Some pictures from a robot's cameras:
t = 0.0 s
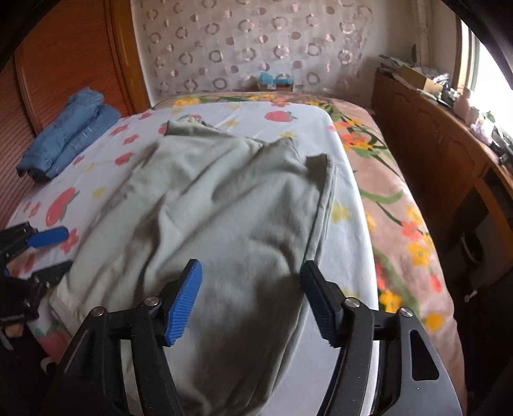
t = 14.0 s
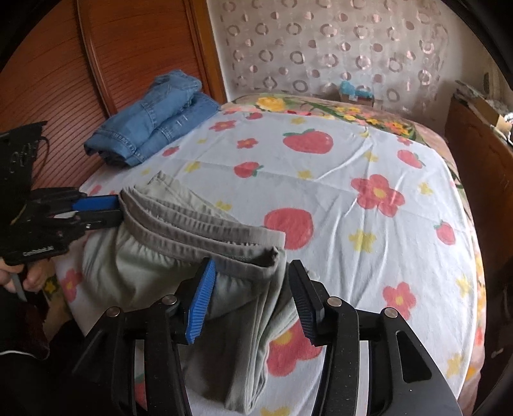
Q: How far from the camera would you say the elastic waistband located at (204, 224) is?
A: 0.154 m.
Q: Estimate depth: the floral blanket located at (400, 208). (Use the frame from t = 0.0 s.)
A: 0.482 m.
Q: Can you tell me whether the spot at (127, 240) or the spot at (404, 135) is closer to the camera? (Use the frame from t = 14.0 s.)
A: The spot at (127, 240).
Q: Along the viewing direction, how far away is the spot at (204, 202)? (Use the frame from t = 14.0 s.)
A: 0.211 m.
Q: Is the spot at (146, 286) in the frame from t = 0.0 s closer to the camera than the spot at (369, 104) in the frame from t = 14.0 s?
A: Yep.
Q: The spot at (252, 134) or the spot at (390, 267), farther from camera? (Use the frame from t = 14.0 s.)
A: The spot at (252, 134).
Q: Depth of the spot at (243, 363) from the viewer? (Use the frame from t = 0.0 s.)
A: 0.085 m.
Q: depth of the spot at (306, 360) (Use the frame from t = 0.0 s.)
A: 0.089 m.
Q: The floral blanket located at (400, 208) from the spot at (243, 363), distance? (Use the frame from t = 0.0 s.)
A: 0.619 m.
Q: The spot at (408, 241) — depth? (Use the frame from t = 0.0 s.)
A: 0.403 m.
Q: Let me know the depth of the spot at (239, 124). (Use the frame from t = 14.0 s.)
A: 0.351 m.
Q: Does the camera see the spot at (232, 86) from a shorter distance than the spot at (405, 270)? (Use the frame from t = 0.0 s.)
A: Nope.
